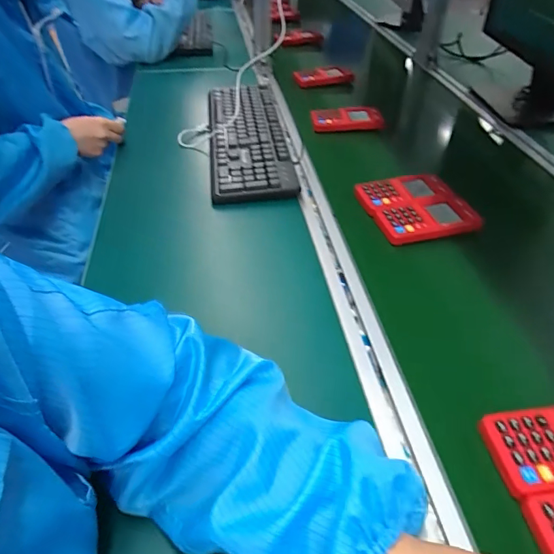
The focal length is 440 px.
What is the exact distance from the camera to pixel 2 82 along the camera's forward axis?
668mm

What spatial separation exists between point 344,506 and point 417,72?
3.996 feet

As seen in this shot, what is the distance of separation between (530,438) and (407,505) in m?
0.154

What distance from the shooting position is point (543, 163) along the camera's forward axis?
74.3 cm

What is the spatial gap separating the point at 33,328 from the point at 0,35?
2.097 ft

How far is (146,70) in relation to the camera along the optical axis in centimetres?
117.4

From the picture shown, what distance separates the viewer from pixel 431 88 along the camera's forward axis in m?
1.096

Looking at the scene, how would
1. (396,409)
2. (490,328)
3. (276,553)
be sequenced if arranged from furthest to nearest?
(490,328) → (396,409) → (276,553)

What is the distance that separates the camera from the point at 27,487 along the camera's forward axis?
0.760 feet

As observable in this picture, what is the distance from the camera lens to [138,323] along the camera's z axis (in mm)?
311

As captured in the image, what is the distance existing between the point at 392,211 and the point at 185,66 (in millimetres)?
757

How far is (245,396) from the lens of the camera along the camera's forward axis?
0.326 metres

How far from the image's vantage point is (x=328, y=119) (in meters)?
0.885

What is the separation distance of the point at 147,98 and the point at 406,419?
3.877 ft

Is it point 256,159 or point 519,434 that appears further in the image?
point 256,159

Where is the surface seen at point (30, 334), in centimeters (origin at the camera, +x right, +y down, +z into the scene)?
(-13.9, 3.2, 24.5)

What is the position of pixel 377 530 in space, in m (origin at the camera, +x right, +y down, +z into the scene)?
(0.061, 0.155, 0.266)

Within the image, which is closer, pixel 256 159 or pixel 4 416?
pixel 4 416

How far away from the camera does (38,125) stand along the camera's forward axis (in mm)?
696

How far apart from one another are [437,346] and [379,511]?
3.604ft

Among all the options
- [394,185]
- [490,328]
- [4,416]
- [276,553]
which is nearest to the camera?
[4,416]

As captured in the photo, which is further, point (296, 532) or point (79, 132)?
point (79, 132)

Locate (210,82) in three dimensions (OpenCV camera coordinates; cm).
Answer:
(-16.8, -48.9, 109.5)
